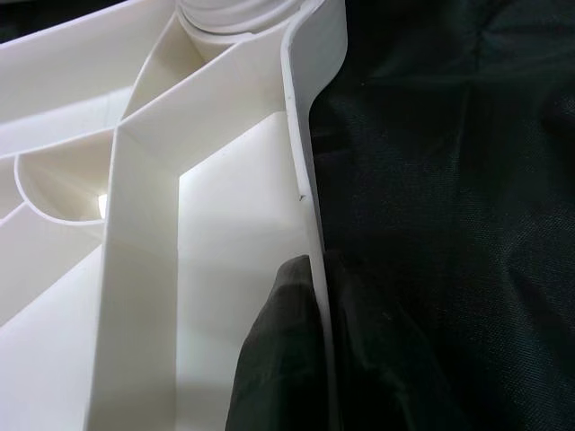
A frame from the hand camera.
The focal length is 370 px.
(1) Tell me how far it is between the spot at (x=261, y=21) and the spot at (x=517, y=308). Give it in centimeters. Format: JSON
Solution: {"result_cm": 11.3}
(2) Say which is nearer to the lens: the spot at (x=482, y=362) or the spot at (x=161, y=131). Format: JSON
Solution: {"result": "spot at (x=482, y=362)"}
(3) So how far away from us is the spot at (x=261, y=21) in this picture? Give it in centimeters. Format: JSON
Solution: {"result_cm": 11.3}
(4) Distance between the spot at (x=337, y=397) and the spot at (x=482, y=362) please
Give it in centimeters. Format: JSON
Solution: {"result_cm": 4.9}
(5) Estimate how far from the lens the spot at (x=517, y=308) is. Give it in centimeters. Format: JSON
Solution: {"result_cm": 9.6}
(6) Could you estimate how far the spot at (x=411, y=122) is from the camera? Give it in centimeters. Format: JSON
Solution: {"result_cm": 12.4}
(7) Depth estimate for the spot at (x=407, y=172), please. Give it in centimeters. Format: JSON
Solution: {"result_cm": 11.8}
